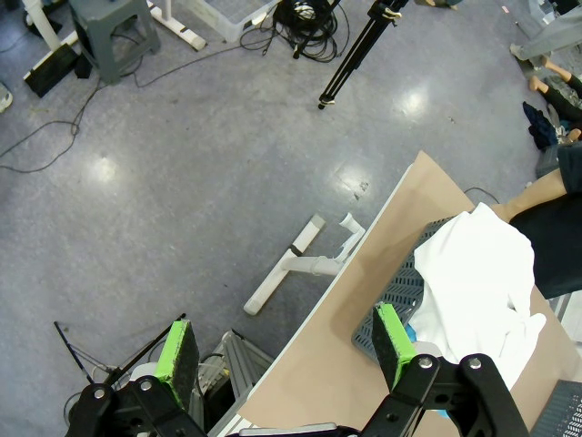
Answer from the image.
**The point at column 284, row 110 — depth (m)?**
1.48 metres

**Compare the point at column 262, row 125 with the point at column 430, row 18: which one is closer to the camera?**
the point at column 262, row 125

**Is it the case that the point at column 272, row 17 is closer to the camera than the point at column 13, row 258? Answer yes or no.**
no

